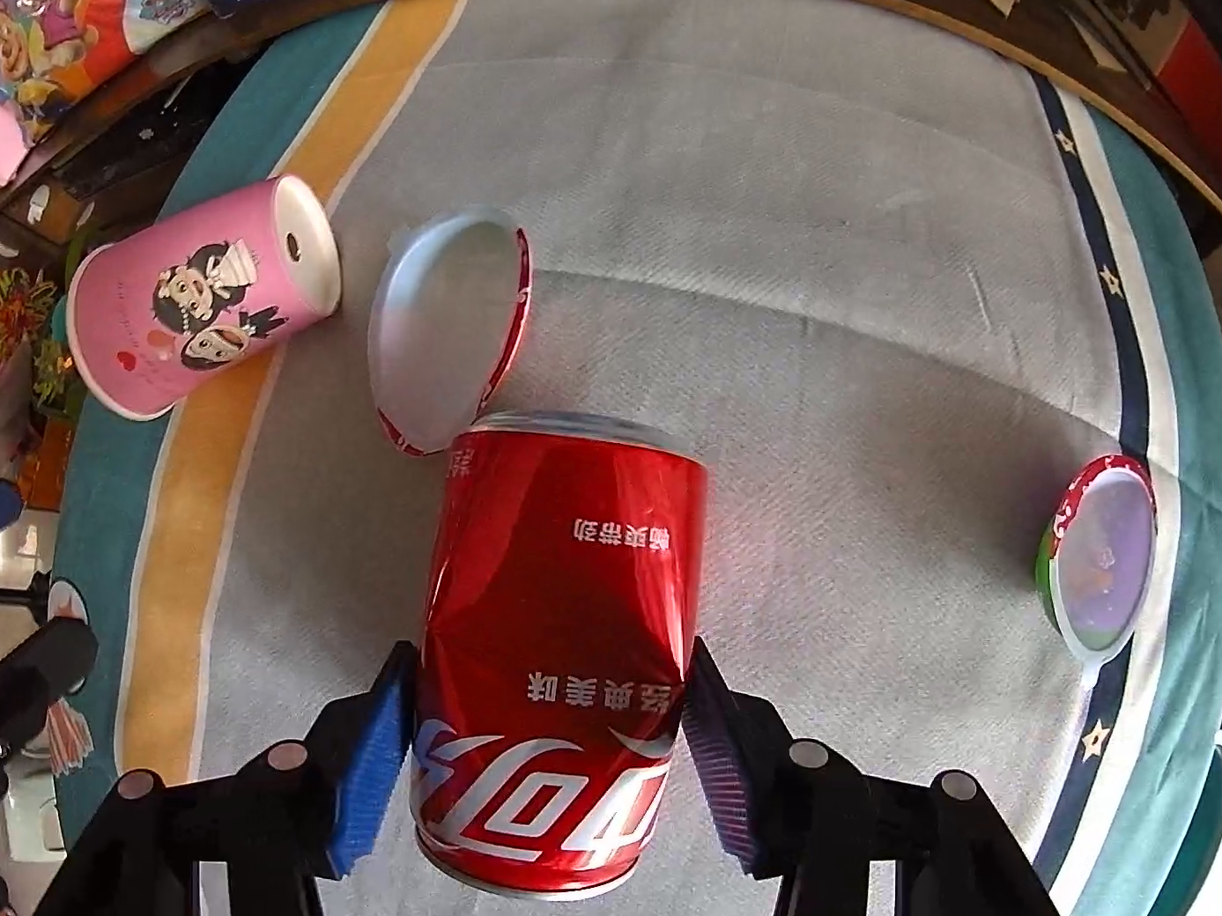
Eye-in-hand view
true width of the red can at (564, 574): 5 cm.
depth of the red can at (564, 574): 9 cm.
